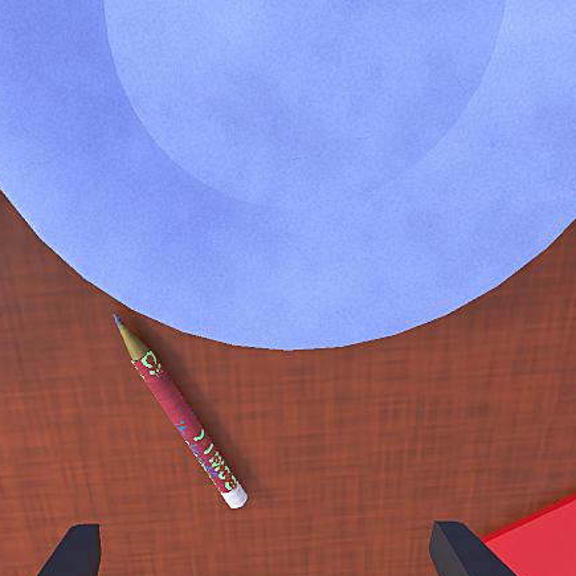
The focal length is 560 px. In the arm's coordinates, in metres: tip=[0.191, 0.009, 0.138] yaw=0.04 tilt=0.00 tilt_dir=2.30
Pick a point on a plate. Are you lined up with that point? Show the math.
Plate: at (295, 147)
Spot straight below the gripper: (233, 297)
Offset right in the image ≈ 0.020 m
Offset up in the image ≈ 0.048 m
Image right, in the arm's axes = (cos(yaw), sin(yaw)) = (cos(0.04), sin(0.04)) = (0.999, 0.040)
Image up, in the arm's axes = (-sin(yaw), cos(yaw)) = (-0.040, 0.999)
Move = offset right × image right + offset up × image up = 0.020 × (0.999, 0.040) + 0.048 × (-0.040, 0.999) = (0.018, 0.049) m
Target = tip + move = (0.191, 0.009) + (0.018, 0.049) = (0.209, 0.058) m
Length of the move = √(0.018² + 0.049²) = 0.052 m
Lined up (within 0.02 m)? 0.052 ≥ 0.02, so no
